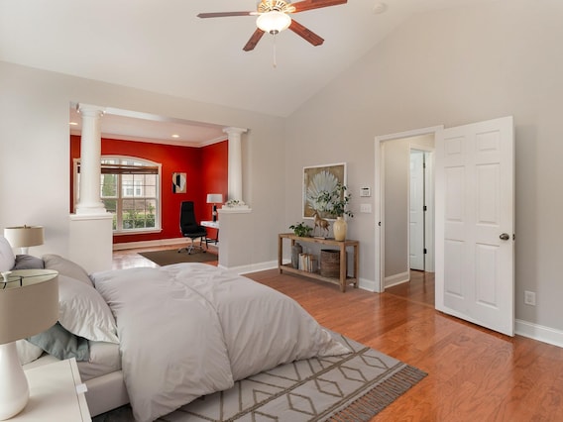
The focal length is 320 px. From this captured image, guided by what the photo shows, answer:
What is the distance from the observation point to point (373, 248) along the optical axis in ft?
14.4

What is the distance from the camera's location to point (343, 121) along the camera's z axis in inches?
188

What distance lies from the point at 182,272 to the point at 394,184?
11.0 feet

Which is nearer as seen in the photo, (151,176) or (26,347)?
(26,347)

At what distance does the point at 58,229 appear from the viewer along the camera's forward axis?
12.1 ft

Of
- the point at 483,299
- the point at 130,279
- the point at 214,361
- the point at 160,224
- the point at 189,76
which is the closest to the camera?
the point at 214,361

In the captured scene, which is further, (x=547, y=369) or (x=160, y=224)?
(x=160, y=224)

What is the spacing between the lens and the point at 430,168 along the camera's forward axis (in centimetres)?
548

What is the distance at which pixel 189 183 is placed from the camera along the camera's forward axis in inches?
337

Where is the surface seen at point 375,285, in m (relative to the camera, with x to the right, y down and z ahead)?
(1.27, 1.02, 4.36)

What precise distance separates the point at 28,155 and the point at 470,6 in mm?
5111

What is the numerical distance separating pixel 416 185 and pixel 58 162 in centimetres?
530

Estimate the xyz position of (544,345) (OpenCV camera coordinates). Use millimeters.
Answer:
(2300, 1176, 2868)

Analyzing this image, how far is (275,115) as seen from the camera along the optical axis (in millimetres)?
5628

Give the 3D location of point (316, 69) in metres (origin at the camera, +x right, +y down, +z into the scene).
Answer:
(0.50, -2.04, 4.61)

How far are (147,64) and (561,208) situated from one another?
460cm

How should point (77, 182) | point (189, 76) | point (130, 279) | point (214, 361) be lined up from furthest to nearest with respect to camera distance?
point (77, 182)
point (189, 76)
point (130, 279)
point (214, 361)

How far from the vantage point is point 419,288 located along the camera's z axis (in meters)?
4.53

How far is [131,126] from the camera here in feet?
21.3

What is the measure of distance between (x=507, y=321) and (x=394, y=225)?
194 centimetres

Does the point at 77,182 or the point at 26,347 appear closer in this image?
the point at 26,347

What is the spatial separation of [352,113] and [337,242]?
74.0 inches

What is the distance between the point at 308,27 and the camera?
385 cm
